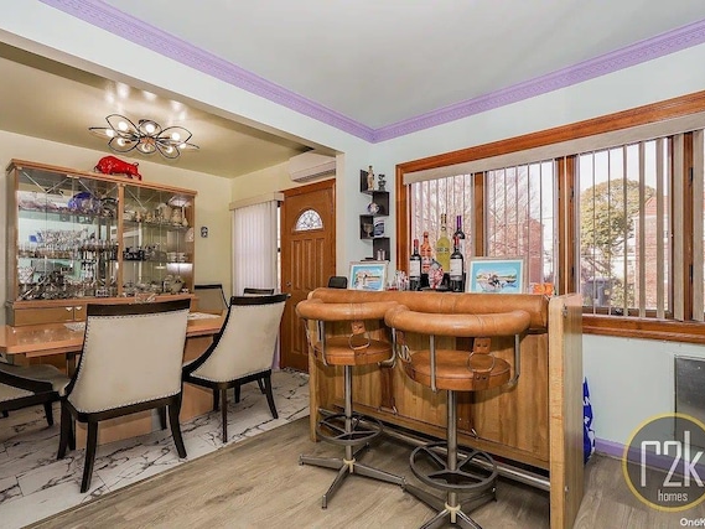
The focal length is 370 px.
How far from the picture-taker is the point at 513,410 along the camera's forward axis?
6.45ft

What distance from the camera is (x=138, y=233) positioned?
4329mm

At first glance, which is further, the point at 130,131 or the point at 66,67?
the point at 130,131

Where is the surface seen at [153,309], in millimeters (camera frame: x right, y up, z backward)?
(-1121, -251, -2078)

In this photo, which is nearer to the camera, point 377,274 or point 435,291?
point 435,291

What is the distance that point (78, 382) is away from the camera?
6.61 feet

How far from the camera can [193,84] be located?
8.09 feet

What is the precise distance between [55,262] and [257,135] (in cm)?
244

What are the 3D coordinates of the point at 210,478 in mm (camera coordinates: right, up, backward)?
(-827, -1246, -2146)

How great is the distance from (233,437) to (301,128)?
249 centimetres

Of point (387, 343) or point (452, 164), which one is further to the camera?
point (452, 164)

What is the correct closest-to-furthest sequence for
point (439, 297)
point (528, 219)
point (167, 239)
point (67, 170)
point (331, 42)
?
1. point (439, 297)
2. point (331, 42)
3. point (528, 219)
4. point (67, 170)
5. point (167, 239)

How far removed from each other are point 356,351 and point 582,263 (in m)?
1.78

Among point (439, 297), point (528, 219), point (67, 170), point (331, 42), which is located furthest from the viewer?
point (67, 170)

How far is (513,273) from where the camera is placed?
1.93 meters

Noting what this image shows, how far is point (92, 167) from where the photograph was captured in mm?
4241

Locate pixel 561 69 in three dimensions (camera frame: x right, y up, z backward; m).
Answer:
(1.49, 1.38, -2.62)

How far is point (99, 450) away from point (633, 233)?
150 inches

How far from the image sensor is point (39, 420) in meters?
3.00

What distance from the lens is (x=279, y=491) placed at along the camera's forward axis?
2.03m

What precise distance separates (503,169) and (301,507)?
267 cm

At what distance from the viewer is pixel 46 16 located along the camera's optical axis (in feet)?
6.24

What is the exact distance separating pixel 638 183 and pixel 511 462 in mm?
1924
